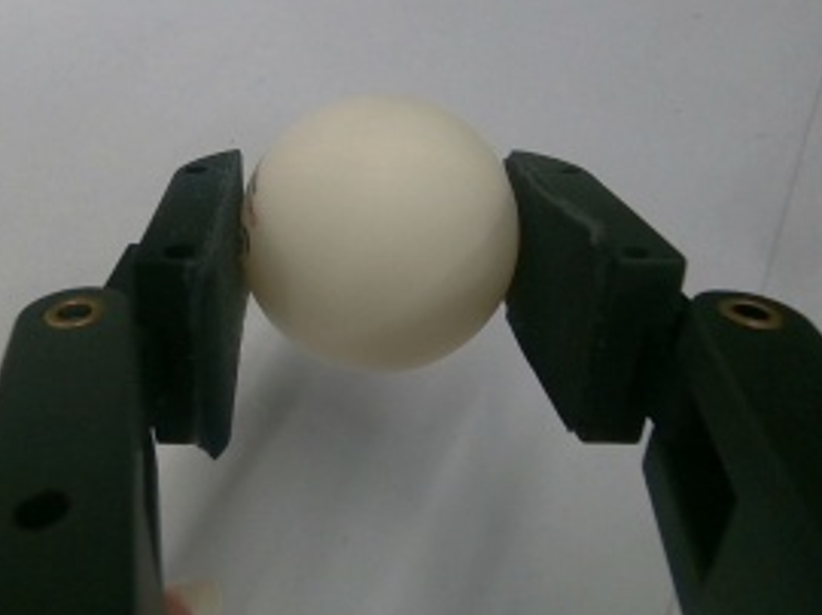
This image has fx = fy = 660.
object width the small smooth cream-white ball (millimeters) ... 42
